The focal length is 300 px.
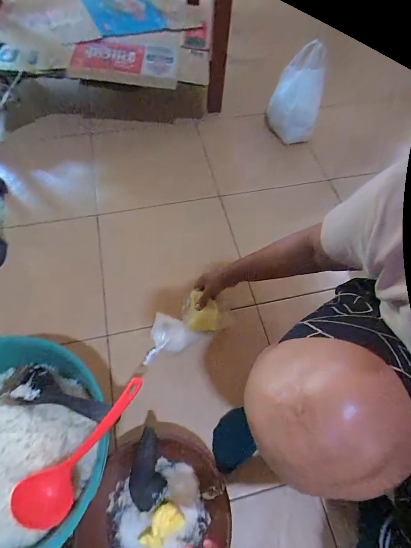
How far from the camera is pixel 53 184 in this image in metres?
1.00

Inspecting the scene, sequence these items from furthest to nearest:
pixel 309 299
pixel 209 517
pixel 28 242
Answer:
pixel 28 242 → pixel 309 299 → pixel 209 517

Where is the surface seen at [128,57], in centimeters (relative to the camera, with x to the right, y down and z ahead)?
(-24.6, -69.4, 95.5)

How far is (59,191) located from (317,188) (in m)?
0.89

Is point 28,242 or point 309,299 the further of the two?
point 28,242

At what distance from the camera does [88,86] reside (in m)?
0.95

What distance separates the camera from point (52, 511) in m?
0.49

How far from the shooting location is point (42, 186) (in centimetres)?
99.0

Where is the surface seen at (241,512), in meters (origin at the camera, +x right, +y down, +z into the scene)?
(0.073, 0.477, 0.597)

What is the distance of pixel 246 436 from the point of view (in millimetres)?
634

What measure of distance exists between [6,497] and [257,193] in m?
0.96

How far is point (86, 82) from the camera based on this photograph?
935 millimetres

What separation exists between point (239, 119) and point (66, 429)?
48.48 inches

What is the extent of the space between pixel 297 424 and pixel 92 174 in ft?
3.43

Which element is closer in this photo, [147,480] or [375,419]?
[375,419]

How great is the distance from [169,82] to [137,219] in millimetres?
440

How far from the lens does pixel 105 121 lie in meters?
1.09

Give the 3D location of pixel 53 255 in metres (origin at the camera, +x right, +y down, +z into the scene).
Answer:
(-0.470, -0.057, 0.924)

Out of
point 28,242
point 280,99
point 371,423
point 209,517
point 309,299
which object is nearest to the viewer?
point 371,423

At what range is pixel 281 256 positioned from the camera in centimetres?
57.6

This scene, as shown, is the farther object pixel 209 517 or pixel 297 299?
pixel 297 299

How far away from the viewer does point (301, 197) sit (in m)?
1.06

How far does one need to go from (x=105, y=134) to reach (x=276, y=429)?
121.1 centimetres
